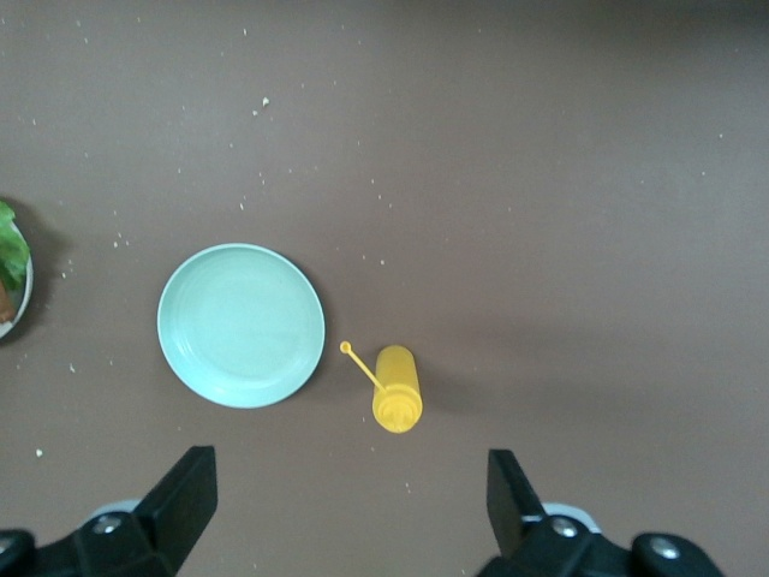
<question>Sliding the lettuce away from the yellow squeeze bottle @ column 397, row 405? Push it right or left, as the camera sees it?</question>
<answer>left</answer>
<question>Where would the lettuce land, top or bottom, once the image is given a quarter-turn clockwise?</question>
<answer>top</answer>
